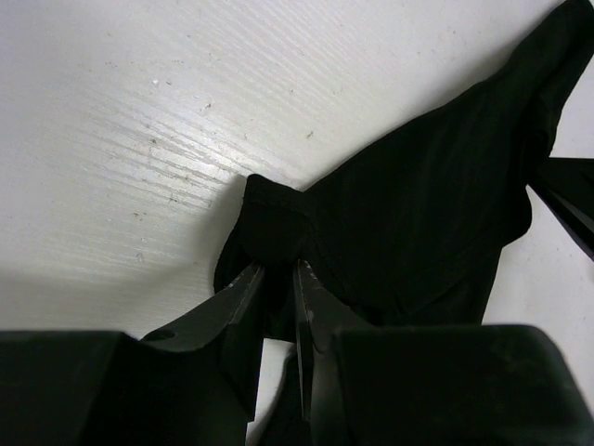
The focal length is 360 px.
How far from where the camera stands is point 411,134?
0.734 ft

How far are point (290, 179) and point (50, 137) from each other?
4.00 inches

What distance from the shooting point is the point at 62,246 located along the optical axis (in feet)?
0.42

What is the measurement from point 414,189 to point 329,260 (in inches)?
2.95

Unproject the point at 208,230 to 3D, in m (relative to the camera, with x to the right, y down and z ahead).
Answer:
(-0.036, 0.001, 0.159)

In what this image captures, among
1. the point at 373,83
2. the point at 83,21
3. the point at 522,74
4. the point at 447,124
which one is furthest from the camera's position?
the point at 522,74

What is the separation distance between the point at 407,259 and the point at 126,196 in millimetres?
164

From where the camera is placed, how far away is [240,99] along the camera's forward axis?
0.532ft

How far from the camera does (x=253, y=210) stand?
0.17 m

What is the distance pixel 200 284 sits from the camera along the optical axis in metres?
0.16

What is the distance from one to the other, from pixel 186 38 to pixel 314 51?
0.221 ft

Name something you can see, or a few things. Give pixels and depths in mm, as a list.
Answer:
- black fabric (418, 214): 226 mm

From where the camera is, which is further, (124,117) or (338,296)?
(338,296)

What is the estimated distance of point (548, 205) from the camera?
11.46 inches

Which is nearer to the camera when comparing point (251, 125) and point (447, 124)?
point (251, 125)

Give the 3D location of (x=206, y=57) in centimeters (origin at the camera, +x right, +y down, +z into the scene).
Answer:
(-3.5, -7.2, 15.1)

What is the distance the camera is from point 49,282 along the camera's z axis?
127mm

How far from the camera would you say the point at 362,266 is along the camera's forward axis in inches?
7.99
